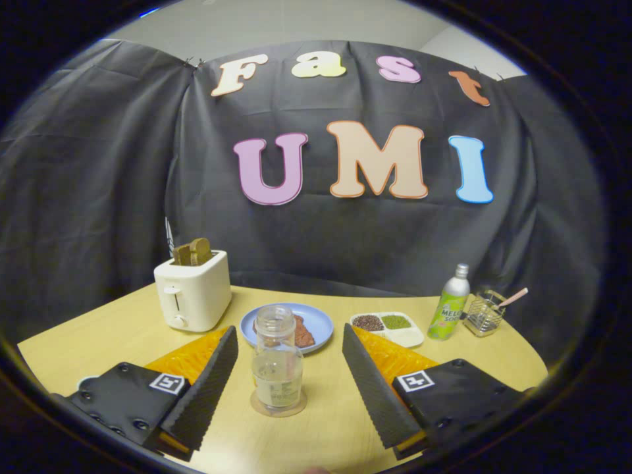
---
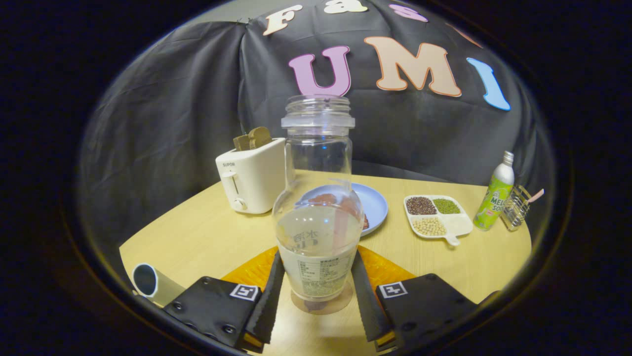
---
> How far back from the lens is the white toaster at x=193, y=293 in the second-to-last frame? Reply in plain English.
The z-distance from the camera to the white toaster at x=193, y=293 in the second-to-last frame is 37.5 centimeters.
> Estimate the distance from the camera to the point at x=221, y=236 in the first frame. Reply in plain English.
From the lens, the point at x=221, y=236 in the first frame is about 87.8 centimeters away.
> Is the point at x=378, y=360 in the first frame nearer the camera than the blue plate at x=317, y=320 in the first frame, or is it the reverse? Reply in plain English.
Of the point at x=378, y=360 in the first frame and the blue plate at x=317, y=320 in the first frame, the shallower in depth is the point at x=378, y=360 in the first frame.
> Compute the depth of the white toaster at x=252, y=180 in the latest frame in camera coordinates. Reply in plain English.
Looking through the camera, the white toaster at x=252, y=180 in the latest frame is about 33.6 centimeters away.
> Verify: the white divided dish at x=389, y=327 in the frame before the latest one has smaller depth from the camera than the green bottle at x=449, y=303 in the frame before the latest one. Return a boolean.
False
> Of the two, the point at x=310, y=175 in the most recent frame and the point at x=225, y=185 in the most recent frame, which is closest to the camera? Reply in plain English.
Of the point at x=225, y=185 in the most recent frame and the point at x=310, y=175 in the most recent frame, the one nearer the lens is the point at x=310, y=175 in the most recent frame.
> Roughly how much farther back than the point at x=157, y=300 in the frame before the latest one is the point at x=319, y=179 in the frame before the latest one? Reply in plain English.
Subtracting the depth of the point at x=157, y=300 in the frame before the latest one from that of the point at x=319, y=179 in the frame before the latest one gives 27.1 centimeters.
